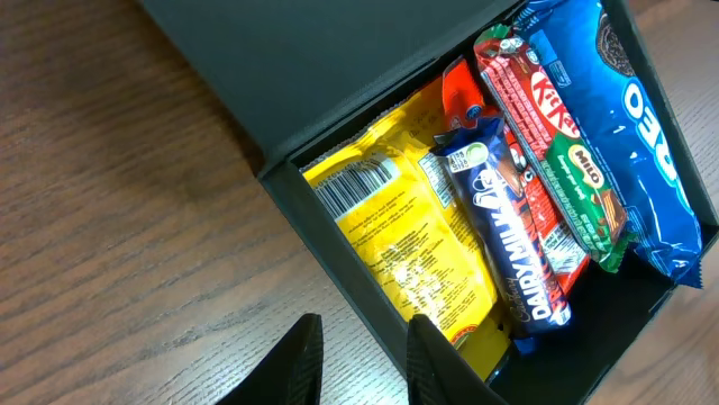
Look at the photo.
[request] In the camera view, does sliding the packet at pixel (565, 27) toward the barcode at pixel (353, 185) mean moving it right or left?
[reply] left
[request] If the packet at pixel (565, 27) and the barcode were packed in a box in reverse order from how the photo shows them, which side would the packet at pixel (565, 27) be on, left or right?
[reply] left
